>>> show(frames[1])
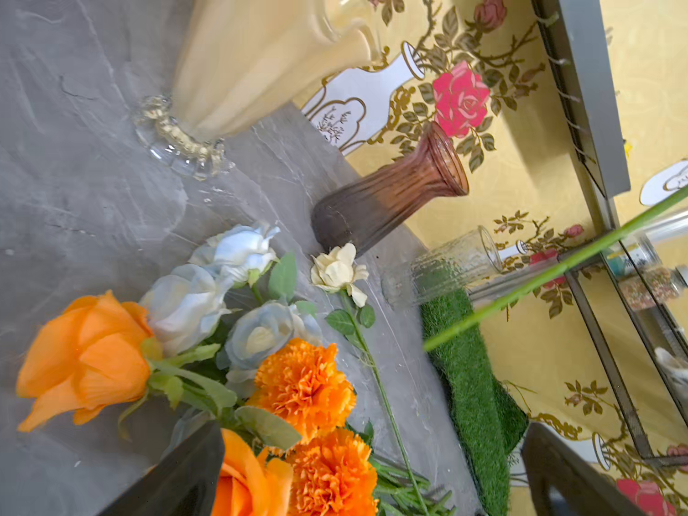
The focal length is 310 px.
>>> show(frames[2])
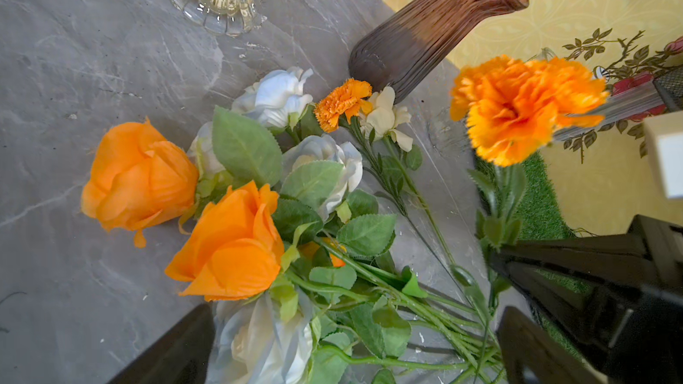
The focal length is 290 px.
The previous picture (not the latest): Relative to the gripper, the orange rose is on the left.
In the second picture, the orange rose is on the left.
